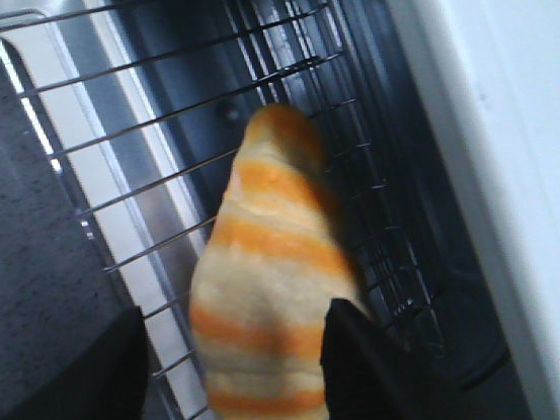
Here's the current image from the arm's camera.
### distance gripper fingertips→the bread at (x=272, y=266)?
64 mm away.

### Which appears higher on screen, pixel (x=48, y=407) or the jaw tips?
In the picture, the jaw tips appear higher than pixel (x=48, y=407).

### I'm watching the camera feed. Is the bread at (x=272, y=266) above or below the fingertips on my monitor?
In the photo, the bread at (x=272, y=266) is above the fingertips.

